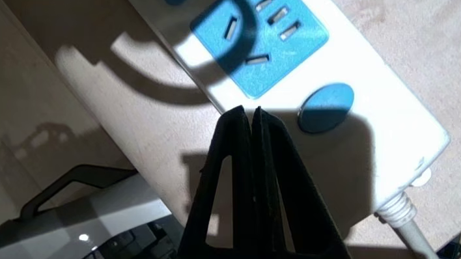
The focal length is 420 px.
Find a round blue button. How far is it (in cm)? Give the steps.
Location: (326, 97)
Edges: (298, 124), (354, 93)
Size in pixels = sqrt((354 - 298)**2 + (124 - 93)**2) = 64 px
True size ~ 2.0 cm
Depth = focal length * true size / size in pixels = 420 * 2.0 / 64 = 13.1 cm
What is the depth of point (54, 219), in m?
0.70
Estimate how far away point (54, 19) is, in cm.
18.7
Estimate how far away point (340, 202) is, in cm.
13.2
